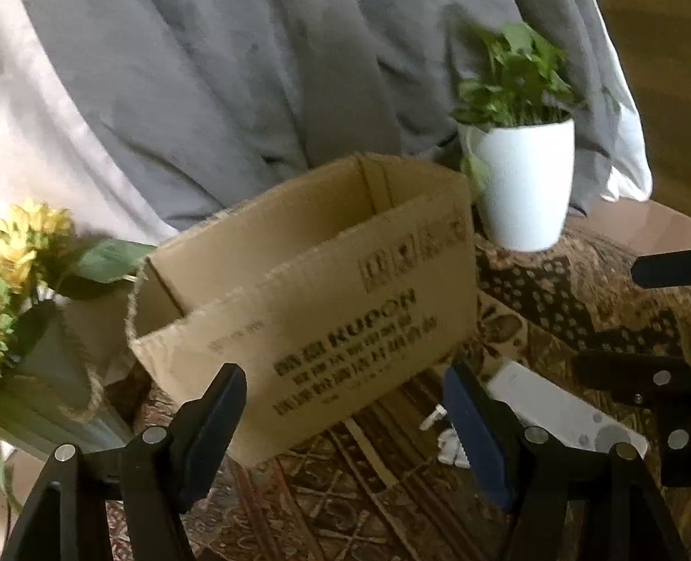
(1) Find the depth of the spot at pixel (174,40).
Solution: It's about 221 millimetres away.
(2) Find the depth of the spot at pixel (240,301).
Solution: It's about 167 millimetres away.
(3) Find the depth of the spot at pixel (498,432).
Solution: It's about 72 millimetres away.
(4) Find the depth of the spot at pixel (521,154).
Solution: It's about 281 millimetres away.
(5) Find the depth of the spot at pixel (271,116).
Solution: It's about 325 millimetres away.
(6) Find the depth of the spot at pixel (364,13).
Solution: It's about 329 millimetres away.
